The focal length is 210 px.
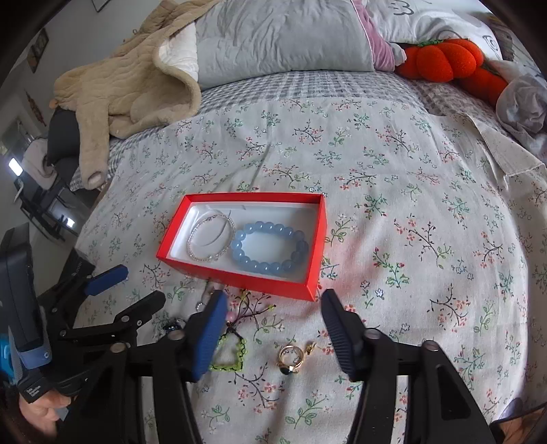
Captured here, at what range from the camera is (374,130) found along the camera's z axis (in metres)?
0.305

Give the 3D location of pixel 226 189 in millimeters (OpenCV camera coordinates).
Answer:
(-74, -78, 309)

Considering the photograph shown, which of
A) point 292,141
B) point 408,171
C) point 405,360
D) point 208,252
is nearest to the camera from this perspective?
point 405,360

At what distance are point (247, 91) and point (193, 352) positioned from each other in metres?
0.587

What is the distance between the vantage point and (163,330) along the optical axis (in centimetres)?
22.7

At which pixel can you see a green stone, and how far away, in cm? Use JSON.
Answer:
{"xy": [291, 358], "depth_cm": 18.2}

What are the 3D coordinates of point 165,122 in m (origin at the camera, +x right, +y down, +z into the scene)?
(-0.287, -0.310, 0.438)

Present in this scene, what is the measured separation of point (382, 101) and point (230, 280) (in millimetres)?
416

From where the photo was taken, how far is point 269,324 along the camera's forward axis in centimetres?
20.0

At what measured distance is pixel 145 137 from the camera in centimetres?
49.6

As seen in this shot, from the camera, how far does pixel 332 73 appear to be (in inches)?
18.32

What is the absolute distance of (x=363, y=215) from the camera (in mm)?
236

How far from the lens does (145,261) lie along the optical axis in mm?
281

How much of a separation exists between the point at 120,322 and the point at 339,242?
0.227 m

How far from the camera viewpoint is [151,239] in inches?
12.25

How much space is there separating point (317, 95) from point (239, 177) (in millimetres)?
253

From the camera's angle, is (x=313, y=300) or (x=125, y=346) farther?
(x=313, y=300)

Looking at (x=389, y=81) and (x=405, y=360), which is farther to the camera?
(x=389, y=81)
